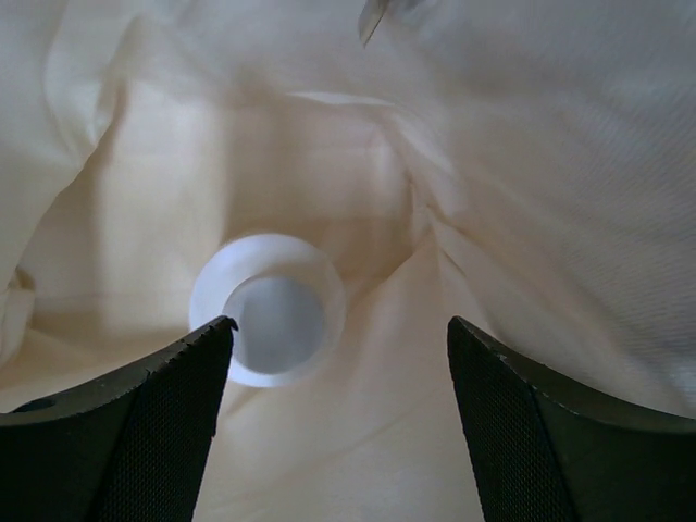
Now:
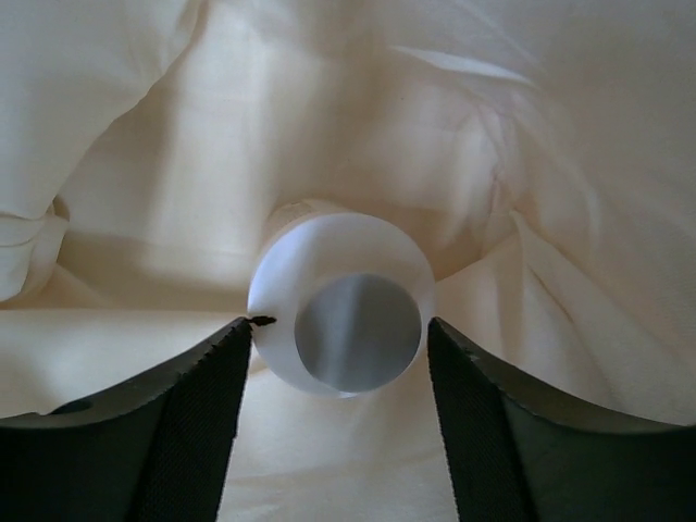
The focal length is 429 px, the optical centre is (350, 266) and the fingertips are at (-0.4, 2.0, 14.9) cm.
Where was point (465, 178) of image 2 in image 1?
[384, 186]
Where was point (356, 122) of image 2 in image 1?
[275, 156]
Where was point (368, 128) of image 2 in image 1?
[287, 160]
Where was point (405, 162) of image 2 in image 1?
[327, 182]
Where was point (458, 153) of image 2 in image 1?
[373, 166]
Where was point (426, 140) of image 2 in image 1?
[342, 160]
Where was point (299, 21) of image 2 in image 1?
[206, 83]
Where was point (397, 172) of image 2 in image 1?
[323, 191]
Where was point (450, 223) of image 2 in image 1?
[380, 226]
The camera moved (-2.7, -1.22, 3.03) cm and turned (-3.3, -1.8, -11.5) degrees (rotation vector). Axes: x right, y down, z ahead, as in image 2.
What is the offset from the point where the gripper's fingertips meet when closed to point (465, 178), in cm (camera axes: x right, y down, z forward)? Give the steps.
Match in image 1: (384, 186)
Lens distortion: small
With the camera's turn undone = (384, 186) rotated by (3.3, 1.8, 11.5) degrees = (416, 170)
Disparity in x = 416 − 465 = -49 px
Pixels from centre = 416 − 350 = 66 px
Depth = (focal length × move right − pixels from centre × move ahead) ÷ disparity = (429 × (-2.7) − 66 × 3.03) ÷ (-49) = (-1158.3 − 199.98) ÷ (-49) = -1358.28 ÷ (-49) = 27.7 cm
Right of the camera = (x − centre x) × depth ÷ focal length = (465 − 350) × 27.7 ÷ 429 = 7.4 cm
Down from the camera = (y − centre y) × depth ÷ focal length = (178 − 266) × 27.7 ÷ 429 = -5.7 cm
From the fingertips = (right, down, depth) − fingertips = (7.4, -5.7, 27.7) − (-0.4, 2.0, 14.9) = (7.8, -7.7, 12.8) cm
Between the fingers? no
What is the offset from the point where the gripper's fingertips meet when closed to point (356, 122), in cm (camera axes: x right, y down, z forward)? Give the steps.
Match in image 1: (275, 156)
Lens distortion: small
With the camera's turn undone = (275, 156) rotated by (3.3, 1.8, 11.5) degrees = (314, 118)
Disparity in x = 314 − 356 = -42 px
Pixels from centre = 314 − 350 = -36 px
Depth = (focal length × move right − pixels from centre × move ahead) ÷ disparity = (429 × (-2.7) − (-36) × 3.03) ÷ (-42) = (-1158.3 − (-109.08)) ÷ (-42) = -1049.22 ÷ (-42) = 25.0 cm
Right of the camera = (x − centre x) × depth ÷ focal length = (356 − 350) × 25.0 ÷ 429 = 0.3 cm
Down from the camera = (y − centre y) × depth ÷ focal length = (122 − 266) × 25.0 ÷ 429 = -8.4 cm
From the fingertips = (right, down, depth) − fingertips = (0.3, -8.4, 25.0) − (-0.4, 2.0, 14.9) = (0.7, -10.4, 10.1) cm
Between the fingers? no
